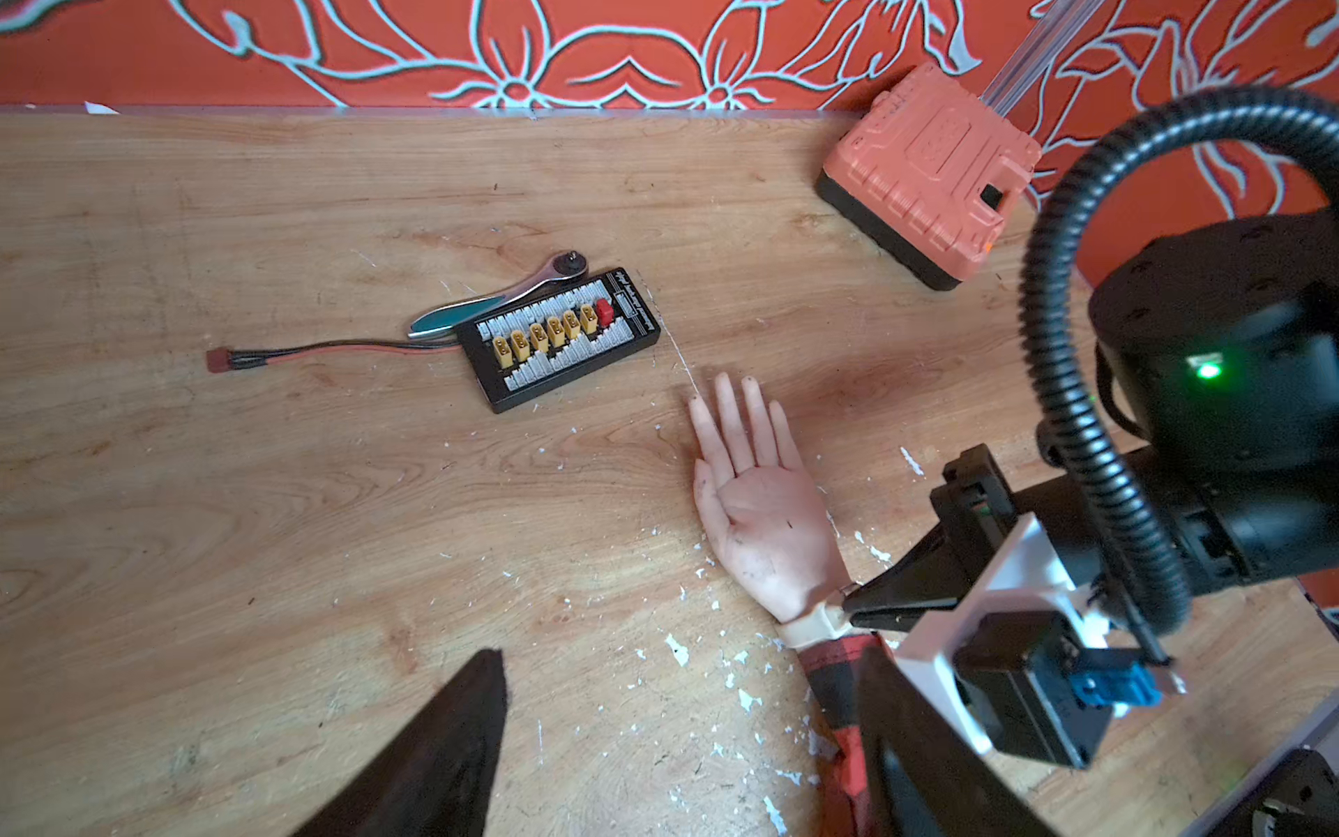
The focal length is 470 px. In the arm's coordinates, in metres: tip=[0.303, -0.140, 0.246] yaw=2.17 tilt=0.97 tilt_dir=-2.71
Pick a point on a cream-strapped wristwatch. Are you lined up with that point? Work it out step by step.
Cream-strapped wristwatch: at (825, 623)
Going straight down, the gripper lands at: (589, 668)
Gap right in the picture ≈ 0.147 m
Gap up in the picture ≈ 0.024 m
Picture right, in the arm's axes = (cos(yaw), sin(yaw)) = (cos(2.17), sin(2.17)) = (-0.564, 0.826)
Picture up, in the arm's axes = (-sin(yaw), cos(yaw)) = (-0.826, -0.564)
Move = gap right × picture right + gap up × picture up = 0.147 × (-0.564, 0.826) + 0.024 × (-0.826, -0.564) = (-0.103, 0.108) m
Goal = tip + move = (0.303, -0.140) + (-0.103, 0.108) = (0.200, -0.032) m
Length of the move = √((-0.103)² + 0.108²) = 0.149 m
Lined up (within 0.02 m)? 0.149 ≥ 0.02, so no
